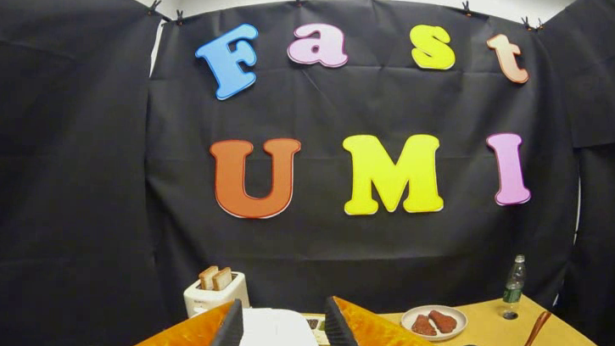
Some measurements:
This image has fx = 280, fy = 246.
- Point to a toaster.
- (211, 298)
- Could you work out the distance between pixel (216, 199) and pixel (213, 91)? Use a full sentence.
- Taking depth into account, pixel (216, 199) and pixel (213, 91) are 44.2 centimeters apart.
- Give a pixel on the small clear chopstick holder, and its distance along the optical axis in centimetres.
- I don't see any small clear chopstick holder in this image.
